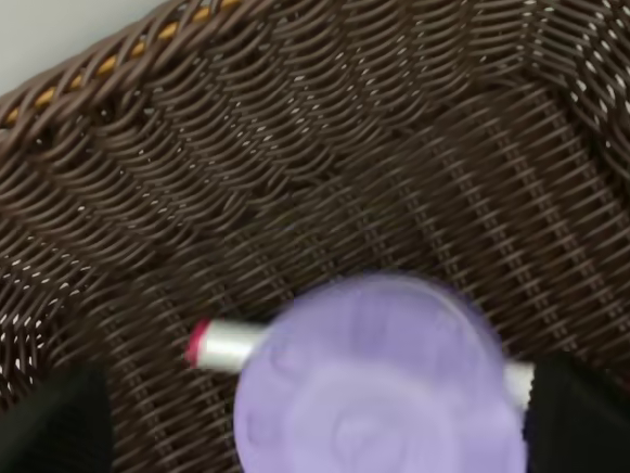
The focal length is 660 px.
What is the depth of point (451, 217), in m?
0.260
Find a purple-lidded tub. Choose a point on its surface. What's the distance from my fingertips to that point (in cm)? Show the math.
Where the fingertips would meet: pixel (317, 376), depth ~ 12.4 cm
Purple-lidded tub: pixel (376, 375), depth ~ 18.1 cm
Ahead = object depth - fingertip depth = 18.1 - 12.4 = 5.7 cm
Right of the fingertips ~ 1.8 cm
Down from the fingertips ~ 1.4 cm
Distance = sqrt(ahead**2 + right**2 + down**2) = sqrt(5.7**2 + 1.8**2 + 1.4**2) = 6.1 cm
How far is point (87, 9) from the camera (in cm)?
22.6
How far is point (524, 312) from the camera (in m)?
0.248
